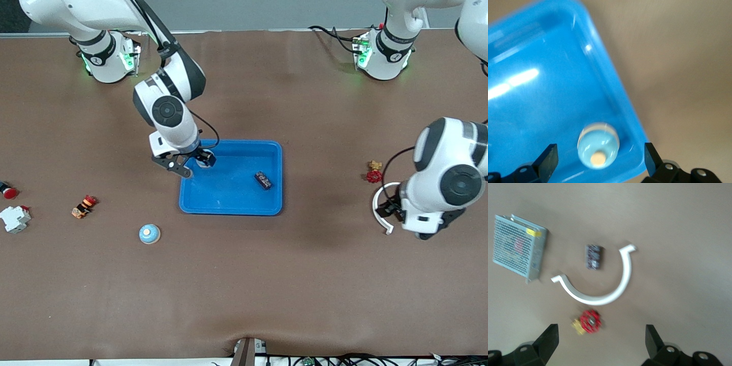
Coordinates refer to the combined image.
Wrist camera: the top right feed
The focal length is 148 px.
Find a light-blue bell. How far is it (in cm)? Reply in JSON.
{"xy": [599, 145], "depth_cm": 19.5}
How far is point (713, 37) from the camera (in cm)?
21.2
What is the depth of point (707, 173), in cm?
9.3
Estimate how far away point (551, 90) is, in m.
0.212
